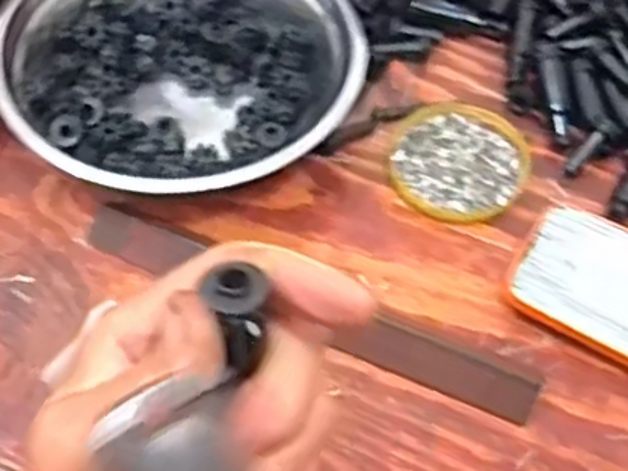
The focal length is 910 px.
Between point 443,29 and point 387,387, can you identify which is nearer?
point 387,387

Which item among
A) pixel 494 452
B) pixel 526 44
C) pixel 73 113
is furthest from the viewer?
pixel 526 44

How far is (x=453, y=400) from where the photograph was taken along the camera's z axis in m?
0.500

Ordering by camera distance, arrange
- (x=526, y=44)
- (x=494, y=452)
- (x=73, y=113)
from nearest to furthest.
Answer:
(x=494, y=452) < (x=73, y=113) < (x=526, y=44)

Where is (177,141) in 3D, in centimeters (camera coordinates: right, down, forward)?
(-8.7, -6.0, 57.2)

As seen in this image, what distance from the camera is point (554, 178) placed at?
0.593 meters

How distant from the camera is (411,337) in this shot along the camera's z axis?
52.1 centimetres

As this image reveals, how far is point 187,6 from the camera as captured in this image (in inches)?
24.30

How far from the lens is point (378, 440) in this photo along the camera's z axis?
0.483m

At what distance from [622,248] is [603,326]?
0.173 feet

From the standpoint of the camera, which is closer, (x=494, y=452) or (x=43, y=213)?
(x=494, y=452)

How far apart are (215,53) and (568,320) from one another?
27.5 cm

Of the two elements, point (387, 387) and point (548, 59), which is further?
point (548, 59)

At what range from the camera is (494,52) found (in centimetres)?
64.6

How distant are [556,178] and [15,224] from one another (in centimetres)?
34.3

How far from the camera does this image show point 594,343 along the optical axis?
513 mm

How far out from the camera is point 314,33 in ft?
2.011

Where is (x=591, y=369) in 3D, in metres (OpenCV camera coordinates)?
(0.151, 0.073, 0.511)

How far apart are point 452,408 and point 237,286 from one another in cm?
29.0

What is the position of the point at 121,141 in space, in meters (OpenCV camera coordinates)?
(-0.121, -0.059, 0.563)

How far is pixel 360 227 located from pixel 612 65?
19.9 centimetres

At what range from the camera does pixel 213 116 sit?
594 millimetres

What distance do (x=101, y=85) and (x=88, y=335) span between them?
1.165 feet
